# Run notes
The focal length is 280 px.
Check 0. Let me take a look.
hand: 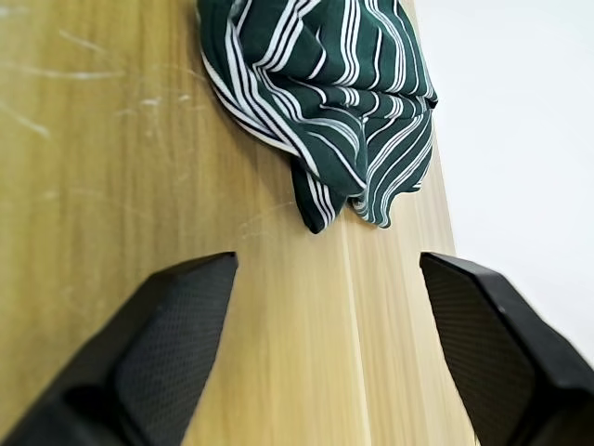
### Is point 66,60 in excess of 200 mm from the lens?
no

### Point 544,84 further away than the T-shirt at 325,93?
yes

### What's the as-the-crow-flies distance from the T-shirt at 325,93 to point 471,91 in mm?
approx. 609 mm

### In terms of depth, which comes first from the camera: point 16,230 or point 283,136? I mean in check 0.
point 16,230

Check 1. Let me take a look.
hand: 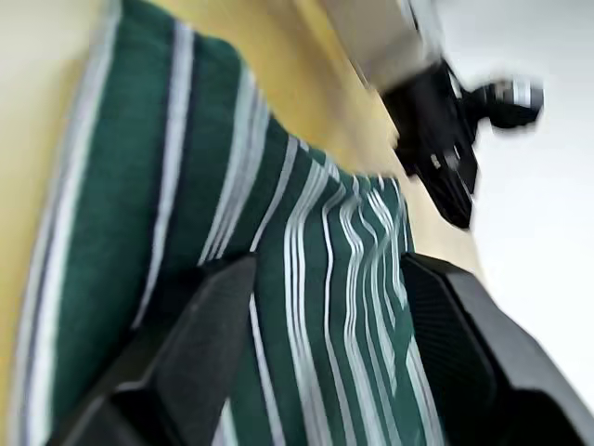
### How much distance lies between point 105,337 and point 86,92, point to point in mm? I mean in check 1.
approx. 71 mm

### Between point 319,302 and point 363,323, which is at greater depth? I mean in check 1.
point 363,323

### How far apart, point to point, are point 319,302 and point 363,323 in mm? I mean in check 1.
approx. 50 mm

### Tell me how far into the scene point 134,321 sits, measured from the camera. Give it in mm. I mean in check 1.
approx. 78 mm

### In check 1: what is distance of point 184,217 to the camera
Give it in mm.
approx. 91 mm

